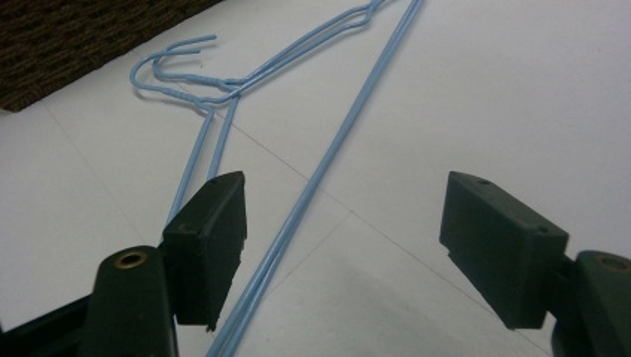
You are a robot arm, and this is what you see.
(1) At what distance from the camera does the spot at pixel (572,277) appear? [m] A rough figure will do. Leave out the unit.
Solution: 0.06
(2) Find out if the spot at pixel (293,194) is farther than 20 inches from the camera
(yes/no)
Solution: No
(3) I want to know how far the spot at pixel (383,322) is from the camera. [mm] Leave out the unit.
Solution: 143
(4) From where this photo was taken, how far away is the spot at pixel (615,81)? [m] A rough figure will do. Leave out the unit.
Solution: 0.21
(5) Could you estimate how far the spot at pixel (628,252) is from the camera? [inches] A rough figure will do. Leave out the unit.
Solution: 6
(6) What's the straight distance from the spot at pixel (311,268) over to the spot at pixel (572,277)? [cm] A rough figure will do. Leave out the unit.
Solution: 11
